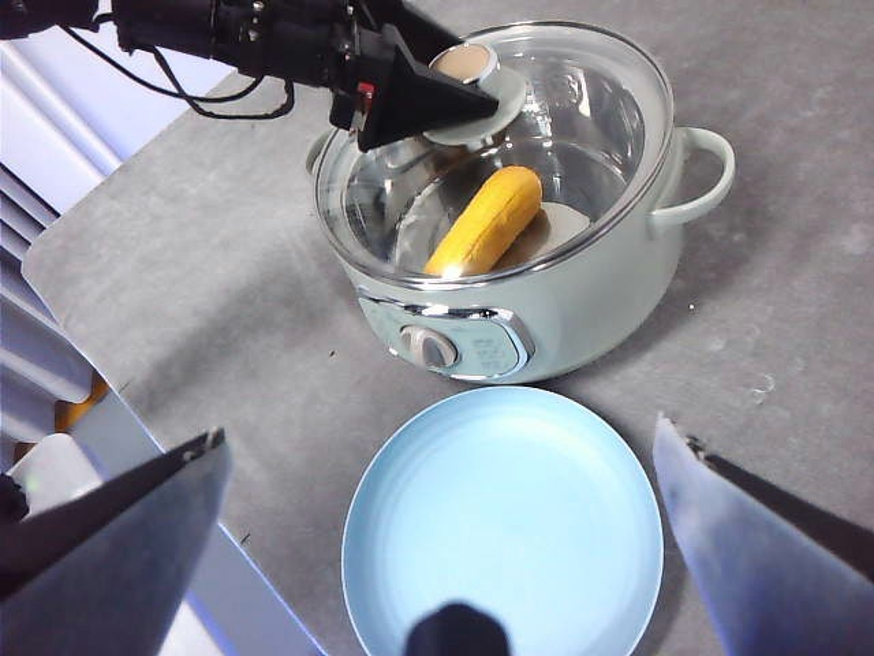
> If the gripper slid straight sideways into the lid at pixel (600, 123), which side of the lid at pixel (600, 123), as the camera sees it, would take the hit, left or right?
Left
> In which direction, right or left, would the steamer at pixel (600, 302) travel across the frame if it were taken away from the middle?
Right
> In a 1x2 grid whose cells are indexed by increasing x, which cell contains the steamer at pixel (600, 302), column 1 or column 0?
Column 1
